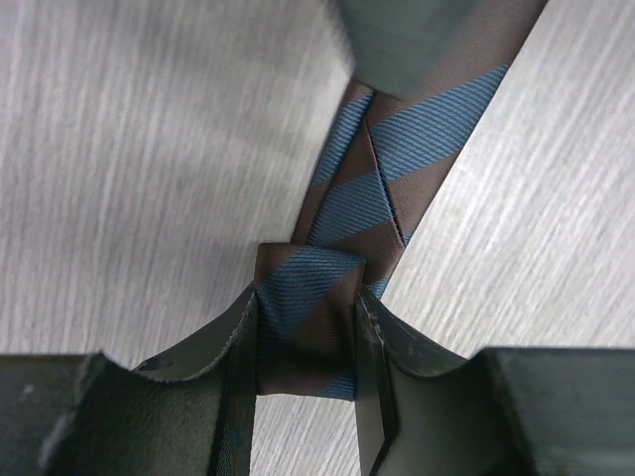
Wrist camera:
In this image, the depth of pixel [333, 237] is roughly 0.143 meters.
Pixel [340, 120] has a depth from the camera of 0.135 meters.
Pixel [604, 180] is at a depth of 0.151 meters.
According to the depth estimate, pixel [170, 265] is 0.150 meters from the camera.
